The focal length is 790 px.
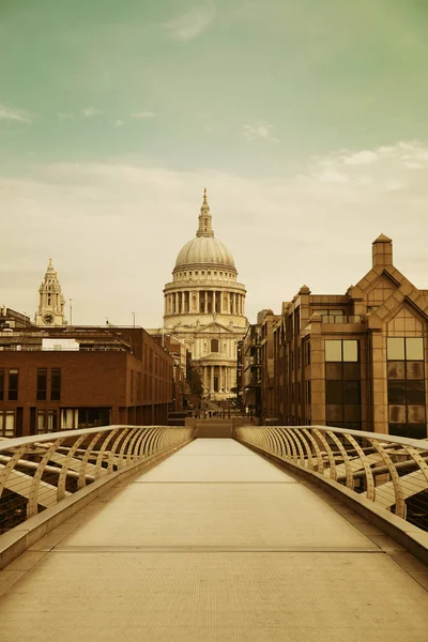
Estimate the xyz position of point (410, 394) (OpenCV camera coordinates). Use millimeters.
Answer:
(11489, 4289, 46469)

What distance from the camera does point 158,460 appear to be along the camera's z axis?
2577 centimetres

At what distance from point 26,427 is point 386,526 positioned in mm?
47438

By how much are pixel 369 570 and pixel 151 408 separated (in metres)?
70.1

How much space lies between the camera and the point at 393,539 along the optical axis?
9.38 m

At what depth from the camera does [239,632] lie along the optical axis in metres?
5.90

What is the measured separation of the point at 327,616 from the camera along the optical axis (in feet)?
20.6

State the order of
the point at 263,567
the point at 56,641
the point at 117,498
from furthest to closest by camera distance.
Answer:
the point at 117,498
the point at 263,567
the point at 56,641

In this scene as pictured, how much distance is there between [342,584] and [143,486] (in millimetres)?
9225

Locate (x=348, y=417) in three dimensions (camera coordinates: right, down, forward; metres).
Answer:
(8.01, 5.77, 47.34)

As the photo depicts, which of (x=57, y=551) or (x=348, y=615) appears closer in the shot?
(x=348, y=615)

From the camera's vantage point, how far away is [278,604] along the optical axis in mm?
6641

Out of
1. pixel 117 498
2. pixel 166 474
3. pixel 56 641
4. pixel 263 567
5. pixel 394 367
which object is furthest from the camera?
pixel 394 367

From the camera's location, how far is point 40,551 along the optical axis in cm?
863

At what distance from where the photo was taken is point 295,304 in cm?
5869

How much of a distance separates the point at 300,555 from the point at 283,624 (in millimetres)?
2545

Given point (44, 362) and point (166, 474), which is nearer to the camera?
point (166, 474)

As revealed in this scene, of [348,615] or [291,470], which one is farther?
[291,470]

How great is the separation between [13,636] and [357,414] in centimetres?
4285

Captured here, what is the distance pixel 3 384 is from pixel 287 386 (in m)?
22.1

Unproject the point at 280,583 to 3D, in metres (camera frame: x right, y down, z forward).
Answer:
(0.62, 2.42, 7.30)

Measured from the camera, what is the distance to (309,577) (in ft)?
24.9

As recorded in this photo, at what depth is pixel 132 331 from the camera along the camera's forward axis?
65625mm
